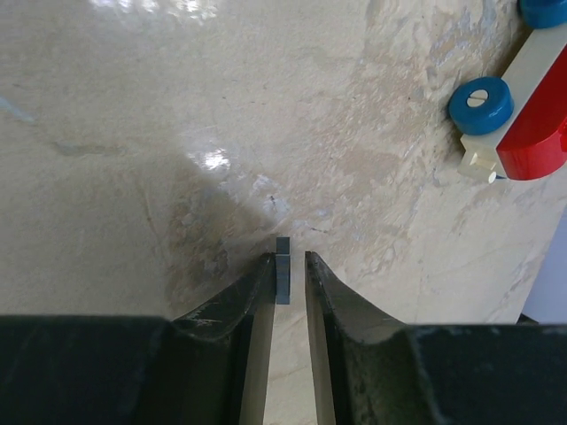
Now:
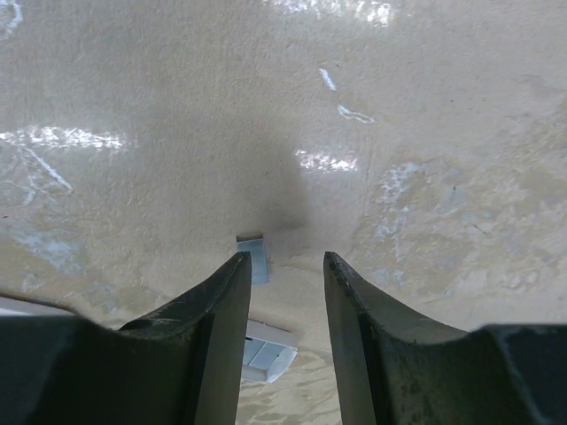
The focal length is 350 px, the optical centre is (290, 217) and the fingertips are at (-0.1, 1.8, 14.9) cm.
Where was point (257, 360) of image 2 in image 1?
out of view
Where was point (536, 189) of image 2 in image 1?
[361, 169]
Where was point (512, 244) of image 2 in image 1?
[358, 232]
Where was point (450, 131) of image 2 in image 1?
[238, 135]
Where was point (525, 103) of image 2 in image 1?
[315, 80]
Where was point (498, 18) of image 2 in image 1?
out of view
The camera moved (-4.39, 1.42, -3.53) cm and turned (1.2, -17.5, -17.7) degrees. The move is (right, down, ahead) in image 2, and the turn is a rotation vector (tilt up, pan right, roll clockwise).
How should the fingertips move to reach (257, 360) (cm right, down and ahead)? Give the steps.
In image 1: out of view, so can't triangulate
Depth ≈ 19.3 cm
Right of the camera = (x - centre x) · depth / focal length = (257 - 290) · 19.3 / 350 = -1.8 cm
Down from the camera = (y - centre y) · depth / focal length = (360 - 217) · 19.3 / 350 = 7.9 cm
From the fingertips = (right, down, depth) - fingertips = (-1.8, 7.9, 19.3) - (-0.1, 1.8, 14.9) = (-1.7, 6.1, 4.4) cm
Would closing now pinch that exact spot? no
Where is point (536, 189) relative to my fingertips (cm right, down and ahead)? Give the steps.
In image 1: (361, 169)
Lens distortion: too large to triangulate
Depth ≈ 17.9 cm
Right of the camera ≈ 12.8 cm
Down from the camera ≈ -1.5 cm
From the fingertips = (right, down, depth) - fingertips = (12.8, -1.5, 17.9) - (-0.1, 1.8, 14.9) = (12.9, -3.3, 3.0) cm
Would closing now pinch that exact spot? no
